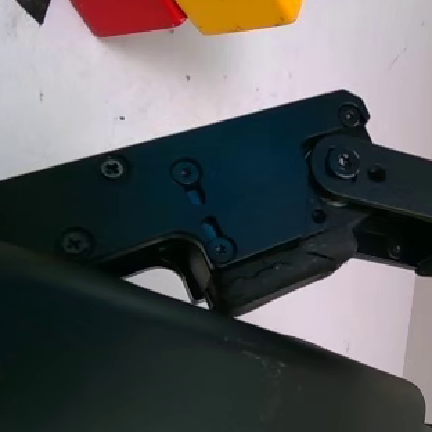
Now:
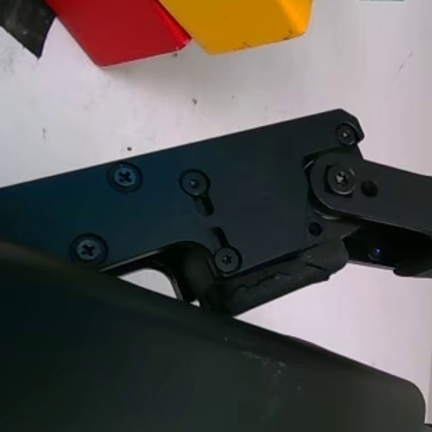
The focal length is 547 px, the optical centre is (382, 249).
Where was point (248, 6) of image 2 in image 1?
out of view
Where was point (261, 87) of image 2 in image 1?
[254, 69]
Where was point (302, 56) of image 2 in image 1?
[297, 41]
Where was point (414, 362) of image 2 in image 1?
[388, 347]
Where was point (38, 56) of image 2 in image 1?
[40, 22]
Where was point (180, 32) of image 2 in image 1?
[177, 10]
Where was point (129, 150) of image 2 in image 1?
[122, 121]
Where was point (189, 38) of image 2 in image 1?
[184, 16]
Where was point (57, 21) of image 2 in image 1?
out of view
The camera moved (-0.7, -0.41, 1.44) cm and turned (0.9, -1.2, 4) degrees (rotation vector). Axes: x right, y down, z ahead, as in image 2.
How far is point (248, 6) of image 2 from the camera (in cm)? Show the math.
Match in image 1: out of view, so can't triangulate
Depth by eye ≈ 18.7 cm
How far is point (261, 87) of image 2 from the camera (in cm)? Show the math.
Match in image 1: (254, 69)
Lens distortion: small
Corrected for the turn = (254, 69) rotated by (-0.9, 1.2, -4) degrees = (255, 88)
Disparity in x = 255 - 261 = -6 px, too small to triangulate
Depth by eye ≈ 34.4 cm
